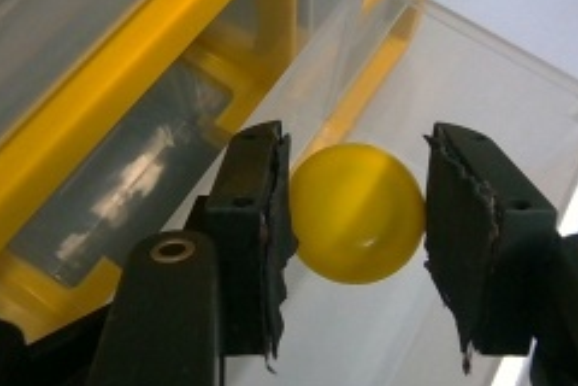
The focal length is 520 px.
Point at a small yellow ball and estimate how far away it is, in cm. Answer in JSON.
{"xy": [357, 213], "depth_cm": 8.9}
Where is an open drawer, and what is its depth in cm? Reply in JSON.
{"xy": [521, 124], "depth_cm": 14.2}
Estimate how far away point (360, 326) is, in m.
0.29
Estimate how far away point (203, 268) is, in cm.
6.6
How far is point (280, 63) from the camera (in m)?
0.19
